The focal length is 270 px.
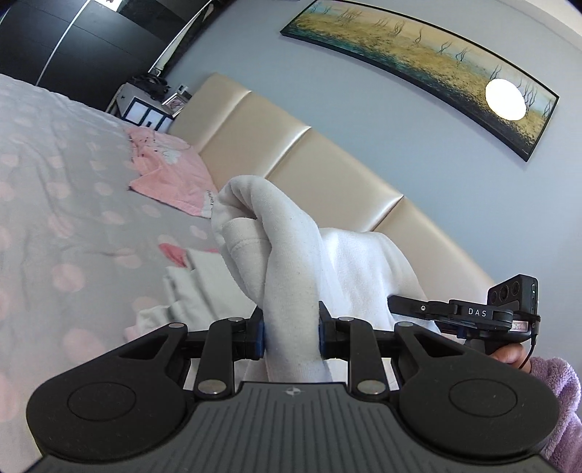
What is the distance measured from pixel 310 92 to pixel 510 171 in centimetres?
93.0

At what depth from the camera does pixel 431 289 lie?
744mm

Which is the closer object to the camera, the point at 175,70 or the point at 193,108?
the point at 193,108

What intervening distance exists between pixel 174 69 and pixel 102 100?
0.688 meters

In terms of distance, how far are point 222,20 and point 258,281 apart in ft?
8.506

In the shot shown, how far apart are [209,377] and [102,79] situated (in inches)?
97.11

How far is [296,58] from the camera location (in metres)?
1.216

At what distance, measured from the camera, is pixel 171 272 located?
13.58 inches

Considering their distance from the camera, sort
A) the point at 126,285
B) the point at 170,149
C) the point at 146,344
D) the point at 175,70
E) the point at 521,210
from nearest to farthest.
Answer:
the point at 146,344, the point at 126,285, the point at 521,210, the point at 170,149, the point at 175,70

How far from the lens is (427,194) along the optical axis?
2.808 feet

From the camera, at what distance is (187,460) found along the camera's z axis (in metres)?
0.037

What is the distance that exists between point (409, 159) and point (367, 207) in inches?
10.20

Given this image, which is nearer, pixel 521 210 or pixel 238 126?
pixel 521 210

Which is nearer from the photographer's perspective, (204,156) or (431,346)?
(431,346)

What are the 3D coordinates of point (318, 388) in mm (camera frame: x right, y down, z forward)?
(6, 36, 61)

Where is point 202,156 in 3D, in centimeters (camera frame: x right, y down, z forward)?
(-46.3, -44.2, 129.3)

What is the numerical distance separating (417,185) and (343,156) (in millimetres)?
287

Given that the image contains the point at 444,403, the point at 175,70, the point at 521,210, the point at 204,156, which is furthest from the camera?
the point at 175,70

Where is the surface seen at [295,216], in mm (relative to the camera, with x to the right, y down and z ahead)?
(1, -13, 136)

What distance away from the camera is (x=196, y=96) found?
142.2cm

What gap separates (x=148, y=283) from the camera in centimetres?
53.3

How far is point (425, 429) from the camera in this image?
0.140ft

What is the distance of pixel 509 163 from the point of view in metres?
0.715
